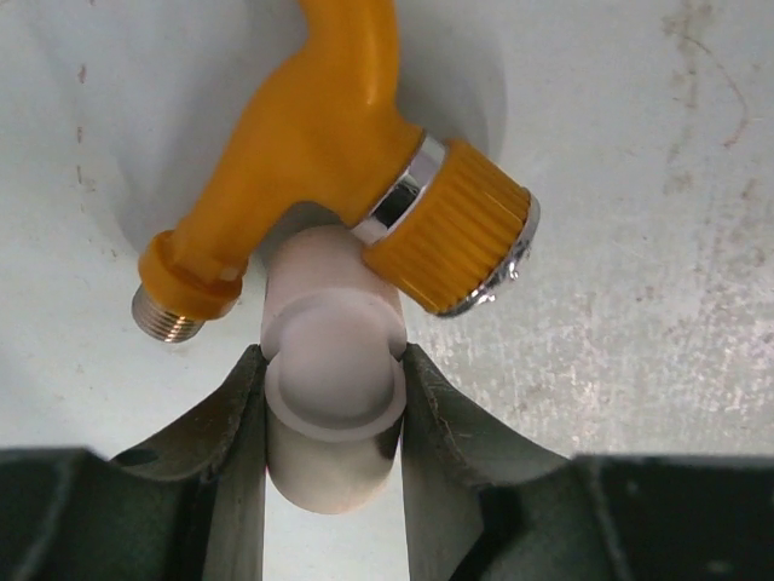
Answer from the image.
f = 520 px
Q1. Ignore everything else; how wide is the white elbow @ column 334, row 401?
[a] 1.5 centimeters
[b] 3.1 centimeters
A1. [b]

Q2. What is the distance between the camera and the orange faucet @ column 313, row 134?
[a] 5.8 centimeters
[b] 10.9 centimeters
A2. [b]

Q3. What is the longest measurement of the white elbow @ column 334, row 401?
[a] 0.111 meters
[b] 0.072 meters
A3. [b]

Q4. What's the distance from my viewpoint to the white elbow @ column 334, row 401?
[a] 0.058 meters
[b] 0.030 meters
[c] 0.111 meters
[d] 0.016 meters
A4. [c]

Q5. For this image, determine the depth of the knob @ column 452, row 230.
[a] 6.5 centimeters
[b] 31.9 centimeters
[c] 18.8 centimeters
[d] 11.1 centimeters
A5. [d]

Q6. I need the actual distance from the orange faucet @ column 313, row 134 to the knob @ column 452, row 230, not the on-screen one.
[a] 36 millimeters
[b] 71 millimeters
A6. [a]

